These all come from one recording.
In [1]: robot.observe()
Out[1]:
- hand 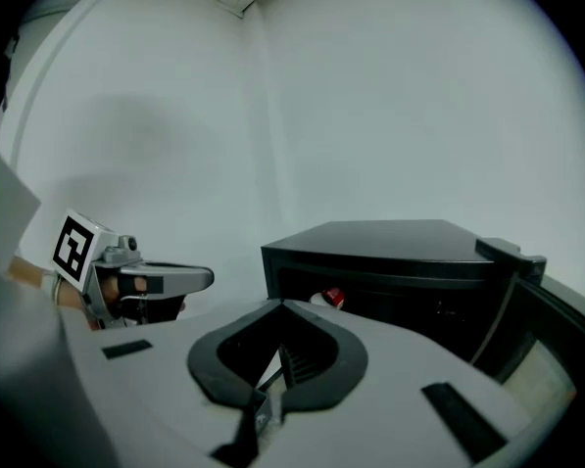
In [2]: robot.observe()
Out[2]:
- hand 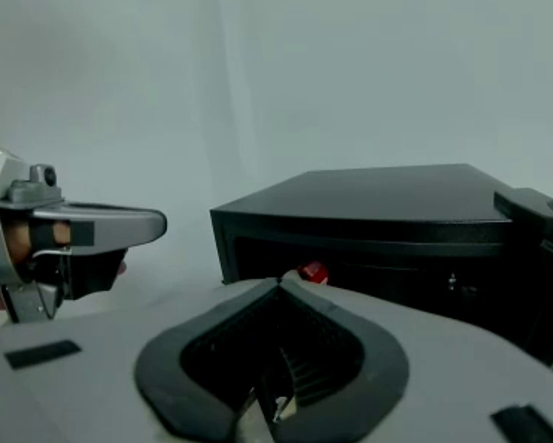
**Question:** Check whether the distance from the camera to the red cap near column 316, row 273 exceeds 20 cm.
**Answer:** yes

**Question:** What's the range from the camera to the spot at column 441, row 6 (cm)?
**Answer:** 27.0 cm

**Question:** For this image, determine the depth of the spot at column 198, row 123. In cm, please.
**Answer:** 65.0 cm

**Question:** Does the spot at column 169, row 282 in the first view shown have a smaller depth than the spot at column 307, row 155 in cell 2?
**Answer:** yes

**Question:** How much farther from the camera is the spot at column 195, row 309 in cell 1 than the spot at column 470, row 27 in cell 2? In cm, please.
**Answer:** 19.6 cm

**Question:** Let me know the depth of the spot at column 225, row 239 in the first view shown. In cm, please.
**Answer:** 56.7 cm

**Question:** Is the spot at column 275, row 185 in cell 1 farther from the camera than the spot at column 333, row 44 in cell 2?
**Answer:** yes

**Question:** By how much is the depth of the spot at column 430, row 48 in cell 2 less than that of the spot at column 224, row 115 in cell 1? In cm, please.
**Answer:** 18.4 cm

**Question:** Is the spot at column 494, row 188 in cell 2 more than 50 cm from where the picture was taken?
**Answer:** no

